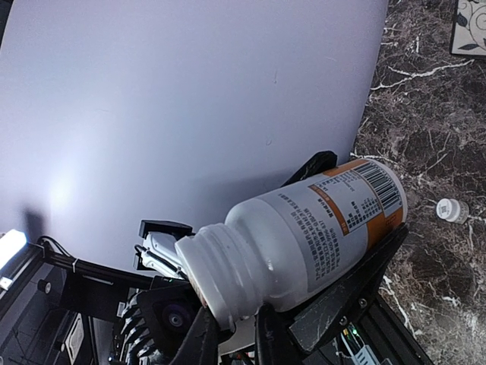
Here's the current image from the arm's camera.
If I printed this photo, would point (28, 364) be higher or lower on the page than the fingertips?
Lower.
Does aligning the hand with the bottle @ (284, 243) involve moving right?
Yes.
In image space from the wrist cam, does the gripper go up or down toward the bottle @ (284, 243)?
Up.
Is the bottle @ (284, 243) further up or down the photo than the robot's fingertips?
Up.
